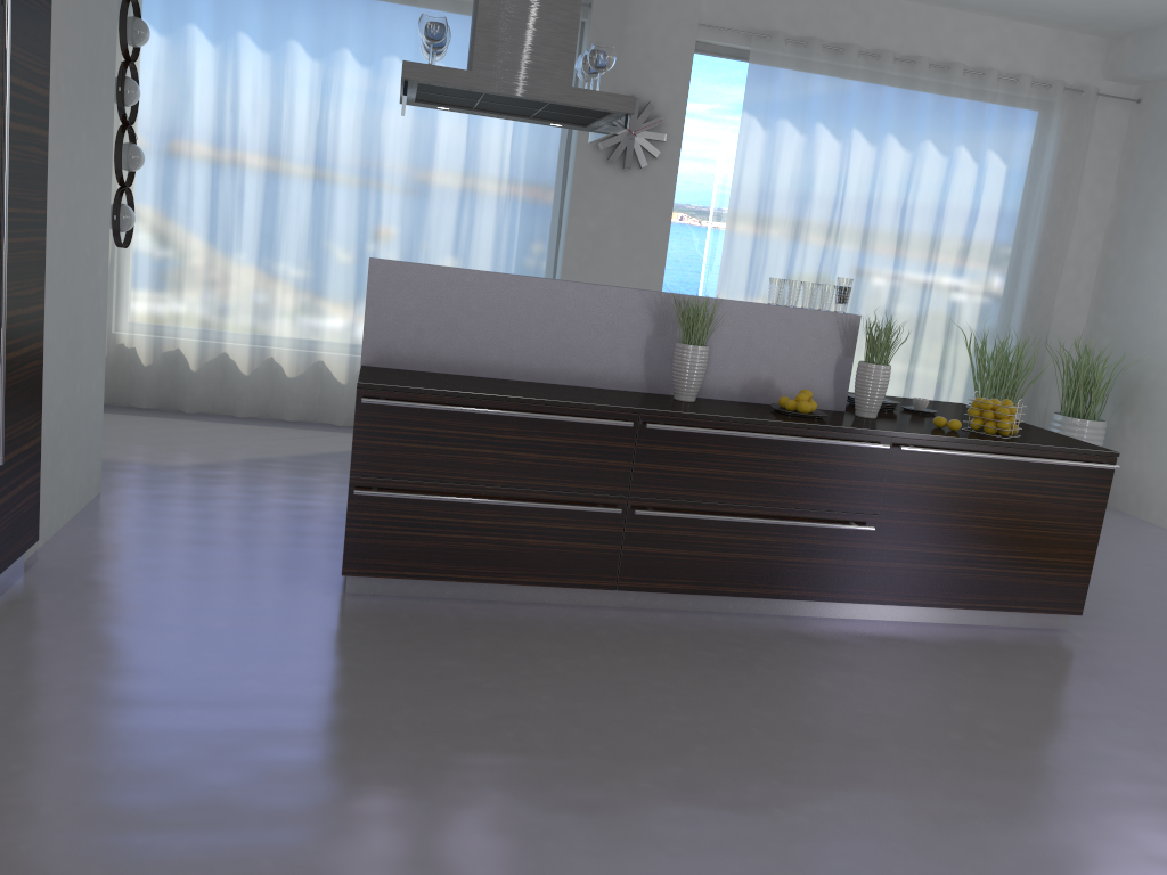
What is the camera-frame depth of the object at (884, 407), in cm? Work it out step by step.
Opposite edges: (847, 402), (896, 409)
True size parallel to the image plane ≈ 24.2 cm
Size in pixels = √((896 - 847)² + (409 - 402)²) = 49 px
Focal length ≈ 1010 px
Distance from the camera = focal length · true size / size in pixels = 1010 · 24.2 / 49 = 498.8 cm
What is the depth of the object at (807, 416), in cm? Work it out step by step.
Opposite edges: (771, 409), (826, 415)
True size parallel to the image plane ≈ 24.0 cm
Size in pixels = √((826 - 771)² + (415 - 409)²) = 55 px
Distance from the camera = focal length · true size / size in pixels = 1010 · 24.0 / 55 = 440.7 cm
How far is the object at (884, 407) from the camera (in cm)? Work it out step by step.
Opposite edges: (846, 400), (896, 408)
True size parallel to the image plane ≈ 24.8 cm
Size in pixels = √((896 - 846)² + (408 - 400)²) = 51 px
Distance from the camera = focal length · true size / size in pixels = 1010 · 24.8 / 51 = 491.1 cm
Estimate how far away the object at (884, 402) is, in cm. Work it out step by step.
Opposite edges: (846, 401), (896, 401)
True size parallel to the image plane ≈ 24.5 cm
Size in pixels = 896 - 846 = 50 px
Distance from the camera = focal length · true size / size in pixels = 1010 · 24.5 / 50 = 494.9 cm
